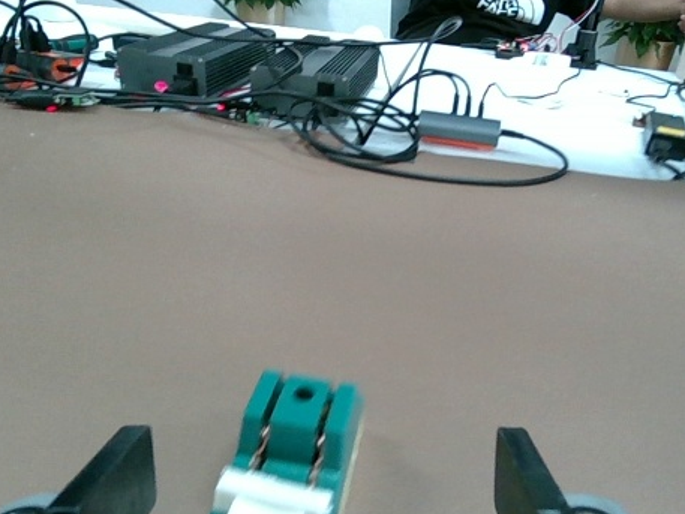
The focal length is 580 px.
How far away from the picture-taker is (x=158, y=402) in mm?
298

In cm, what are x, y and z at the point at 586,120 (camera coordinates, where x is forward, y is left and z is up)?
(80.4, -34.8, 19.4)

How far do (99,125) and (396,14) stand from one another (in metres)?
1.316

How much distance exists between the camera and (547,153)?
63.8 cm

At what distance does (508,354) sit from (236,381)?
15.7 cm

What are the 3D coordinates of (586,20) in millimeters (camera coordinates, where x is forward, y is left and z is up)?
(1109, -482, 468)

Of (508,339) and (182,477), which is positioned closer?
(182,477)

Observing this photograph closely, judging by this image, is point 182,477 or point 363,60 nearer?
point 182,477

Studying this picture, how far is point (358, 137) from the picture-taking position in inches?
24.91

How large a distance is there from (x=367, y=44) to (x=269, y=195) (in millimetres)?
419

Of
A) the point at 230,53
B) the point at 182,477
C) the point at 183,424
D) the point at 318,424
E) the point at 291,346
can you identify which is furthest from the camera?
the point at 230,53

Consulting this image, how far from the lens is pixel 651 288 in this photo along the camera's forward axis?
0.409m

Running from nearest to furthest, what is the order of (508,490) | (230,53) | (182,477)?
1. (508,490)
2. (182,477)
3. (230,53)

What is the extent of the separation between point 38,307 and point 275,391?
19.4 centimetres

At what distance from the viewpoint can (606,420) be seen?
0.297 meters

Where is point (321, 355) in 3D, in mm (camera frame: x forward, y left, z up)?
(333, 12, -56)

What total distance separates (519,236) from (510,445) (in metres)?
0.352

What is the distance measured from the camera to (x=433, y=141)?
2.171 feet

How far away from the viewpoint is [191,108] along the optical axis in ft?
2.203

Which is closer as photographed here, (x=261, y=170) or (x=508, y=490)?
(x=508, y=490)

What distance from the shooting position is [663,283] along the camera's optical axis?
0.416 metres

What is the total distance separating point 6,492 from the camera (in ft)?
0.822

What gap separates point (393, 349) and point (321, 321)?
0.161ft
